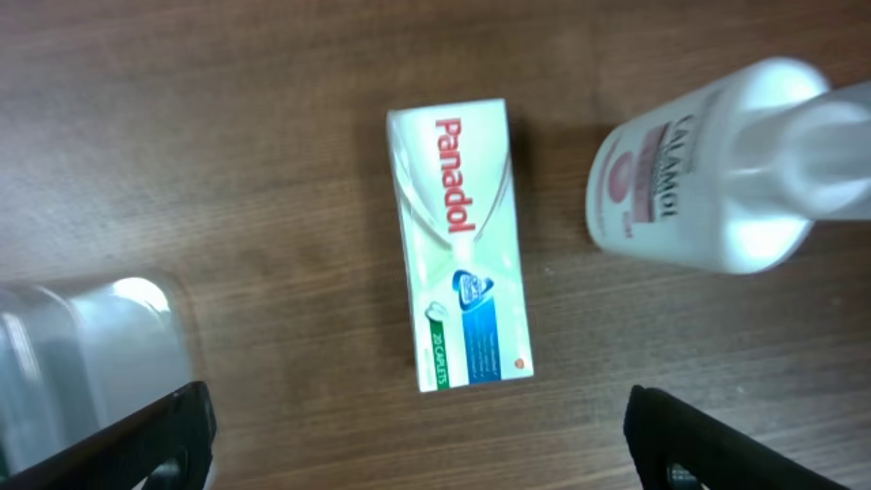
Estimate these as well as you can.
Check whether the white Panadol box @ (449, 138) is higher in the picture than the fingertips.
yes
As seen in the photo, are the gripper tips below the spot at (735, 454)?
no
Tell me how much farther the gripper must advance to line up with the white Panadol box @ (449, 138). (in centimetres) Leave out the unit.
11.8
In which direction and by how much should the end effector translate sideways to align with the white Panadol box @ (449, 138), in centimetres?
right 0.7
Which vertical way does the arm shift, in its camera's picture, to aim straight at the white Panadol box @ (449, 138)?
up
